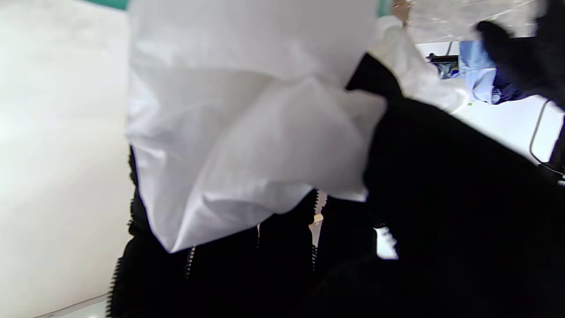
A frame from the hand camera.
In this image, the depth of the spot at pixel (61, 293) is roughly 44.4 cm.
The distance between the lens and the spot at pixel (95, 57) is 39.1 cm.
Between the spot at pixel (514, 124) and the spot at pixel (415, 29), the one that lies farther from the camera is the spot at pixel (514, 124).
Checking the spot at pixel (28, 215) against the spot at pixel (115, 208), the one with less depth is the spot at pixel (28, 215).
The direct distance between the spot at pixel (514, 124) and the spot at pixel (61, 293) works out to 186.8 cm.
Seen from the camera, the spot at pixel (107, 43) lies at a depth of 39.5 cm.
